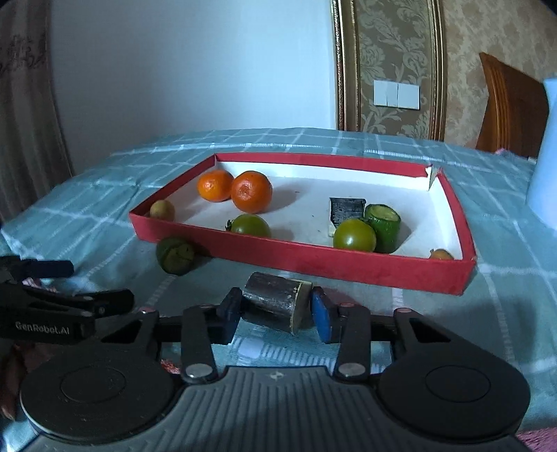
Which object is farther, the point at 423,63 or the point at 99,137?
the point at 99,137

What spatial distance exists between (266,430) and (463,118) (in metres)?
1.16

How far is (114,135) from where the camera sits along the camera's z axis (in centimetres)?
90.6

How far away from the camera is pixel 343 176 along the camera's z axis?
0.33m

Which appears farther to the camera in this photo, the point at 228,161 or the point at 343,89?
the point at 343,89

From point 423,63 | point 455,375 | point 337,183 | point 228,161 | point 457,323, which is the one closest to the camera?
point 455,375

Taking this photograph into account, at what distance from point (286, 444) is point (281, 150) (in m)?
0.49

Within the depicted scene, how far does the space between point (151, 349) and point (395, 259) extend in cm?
14.7

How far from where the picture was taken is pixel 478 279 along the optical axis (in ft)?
0.55

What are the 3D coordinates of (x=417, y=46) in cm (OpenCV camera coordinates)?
(47.9, -62.7, 61.3)

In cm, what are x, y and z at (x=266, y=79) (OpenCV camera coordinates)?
(-3.5, -53.4, 80.0)

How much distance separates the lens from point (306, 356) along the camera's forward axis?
0.456 feet

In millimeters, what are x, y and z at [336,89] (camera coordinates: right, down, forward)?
(193, -453, 726)

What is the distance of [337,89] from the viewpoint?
2.376ft

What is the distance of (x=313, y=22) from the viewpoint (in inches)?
26.43

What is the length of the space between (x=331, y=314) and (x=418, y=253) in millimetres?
152

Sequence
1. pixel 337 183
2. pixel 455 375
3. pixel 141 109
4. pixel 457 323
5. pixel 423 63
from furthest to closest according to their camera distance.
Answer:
1. pixel 141 109
2. pixel 423 63
3. pixel 337 183
4. pixel 457 323
5. pixel 455 375

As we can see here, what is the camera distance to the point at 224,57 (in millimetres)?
759

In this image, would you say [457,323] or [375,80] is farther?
[375,80]

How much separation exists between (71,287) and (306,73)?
0.90 metres

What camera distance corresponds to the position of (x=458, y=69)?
26.27 inches

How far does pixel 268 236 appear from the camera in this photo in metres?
0.21

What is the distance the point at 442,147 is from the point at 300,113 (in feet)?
1.73
